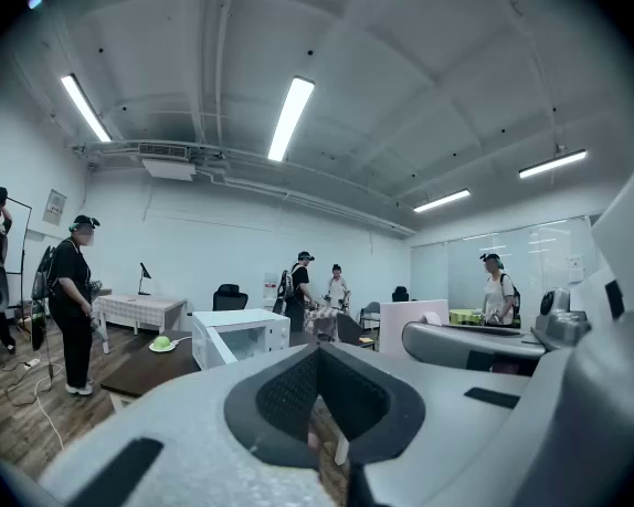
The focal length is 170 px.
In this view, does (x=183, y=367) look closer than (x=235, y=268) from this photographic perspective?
Yes

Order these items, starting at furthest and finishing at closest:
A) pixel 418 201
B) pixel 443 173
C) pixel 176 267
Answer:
pixel 418 201 → pixel 443 173 → pixel 176 267

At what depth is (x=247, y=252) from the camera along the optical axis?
2948mm

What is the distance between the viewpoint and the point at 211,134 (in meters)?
2.221

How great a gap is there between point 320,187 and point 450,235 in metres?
3.383

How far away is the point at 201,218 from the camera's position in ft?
8.727

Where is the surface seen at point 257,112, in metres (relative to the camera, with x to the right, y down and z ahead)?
(-0.861, -2.094, 1.976)

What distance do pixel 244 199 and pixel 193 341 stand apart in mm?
2914

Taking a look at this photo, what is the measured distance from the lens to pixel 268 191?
2.831 meters

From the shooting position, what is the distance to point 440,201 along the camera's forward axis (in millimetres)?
2803

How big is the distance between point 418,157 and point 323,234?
2.561 m

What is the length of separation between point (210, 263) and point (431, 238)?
5177 mm

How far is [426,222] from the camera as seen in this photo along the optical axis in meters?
4.176

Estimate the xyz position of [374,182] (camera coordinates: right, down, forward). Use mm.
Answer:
(1435, -1769, 3879)

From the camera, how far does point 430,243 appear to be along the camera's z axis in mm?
3986

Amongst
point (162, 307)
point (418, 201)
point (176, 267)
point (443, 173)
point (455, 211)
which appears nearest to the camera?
point (162, 307)

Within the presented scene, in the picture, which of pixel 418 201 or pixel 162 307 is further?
pixel 418 201

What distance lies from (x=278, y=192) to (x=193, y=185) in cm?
168.0

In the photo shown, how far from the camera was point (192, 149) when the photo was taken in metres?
2.119

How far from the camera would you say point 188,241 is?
8.257 ft

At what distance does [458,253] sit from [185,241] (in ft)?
18.807

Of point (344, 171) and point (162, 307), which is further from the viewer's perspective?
point (344, 171)

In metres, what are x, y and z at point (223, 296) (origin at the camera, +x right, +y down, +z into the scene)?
(-1.289, 0.587, 2.081)
